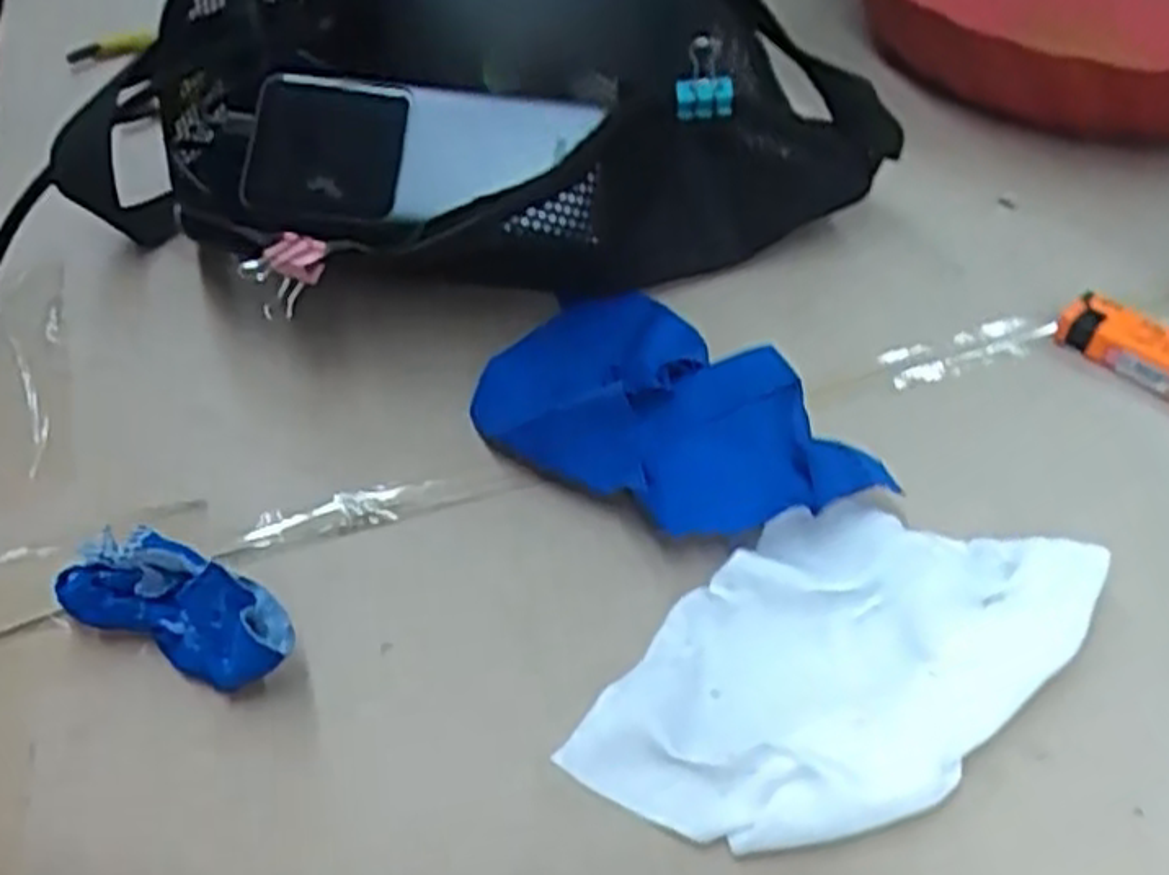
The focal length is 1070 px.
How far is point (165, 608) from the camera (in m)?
0.276
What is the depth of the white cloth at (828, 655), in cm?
27.6
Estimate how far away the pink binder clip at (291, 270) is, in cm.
33.5
